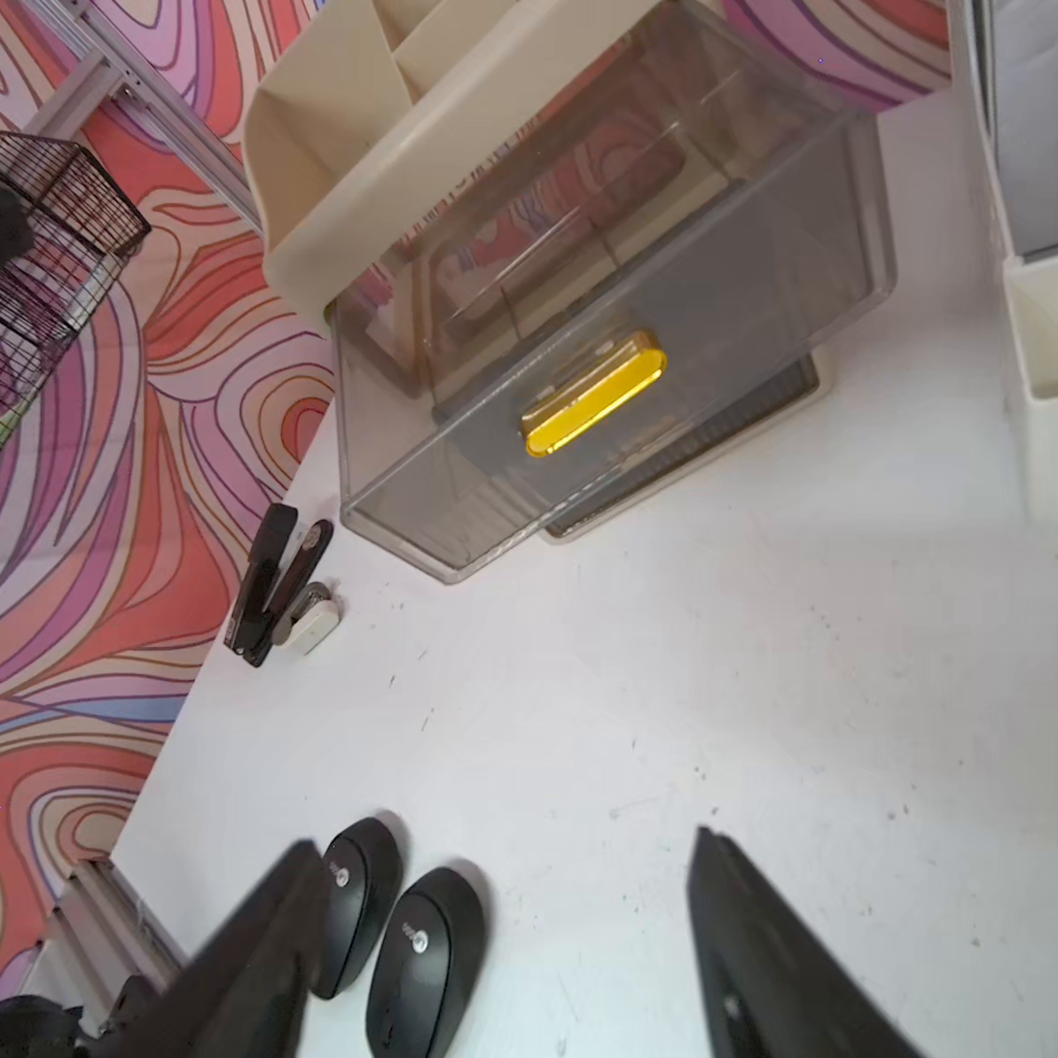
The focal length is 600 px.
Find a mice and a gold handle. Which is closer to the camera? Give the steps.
Mice: at (434, 933), depth ≈ 33.9 cm
Gold handle: at (636, 364), depth ≈ 19.4 cm
Depths: 19.4 < 33.9
Answer: gold handle
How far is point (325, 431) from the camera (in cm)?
80.1
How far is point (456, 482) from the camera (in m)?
0.223
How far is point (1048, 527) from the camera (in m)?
0.275
